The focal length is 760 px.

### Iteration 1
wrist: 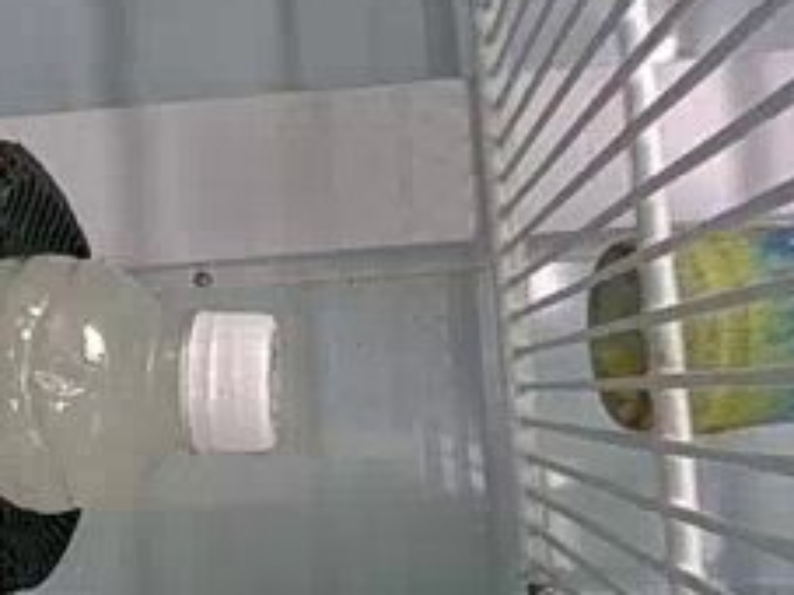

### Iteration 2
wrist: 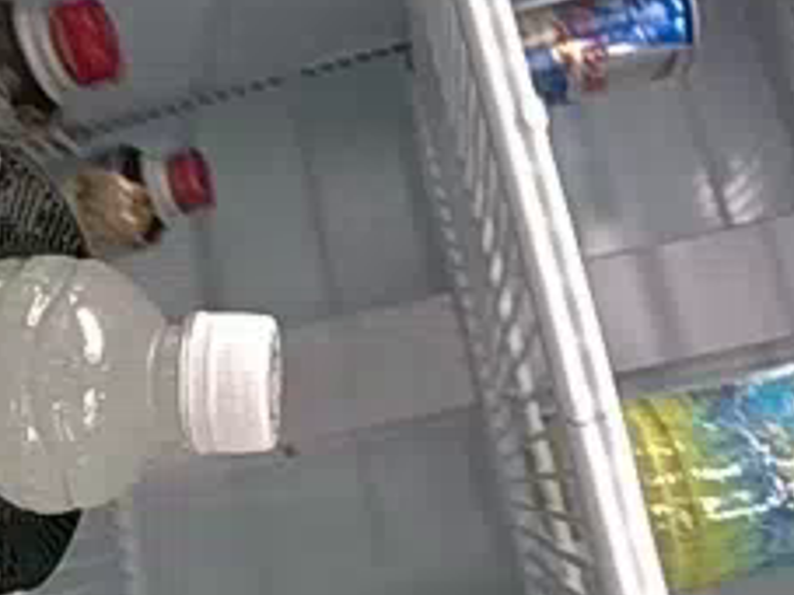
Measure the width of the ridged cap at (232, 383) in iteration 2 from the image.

0.9 inches.

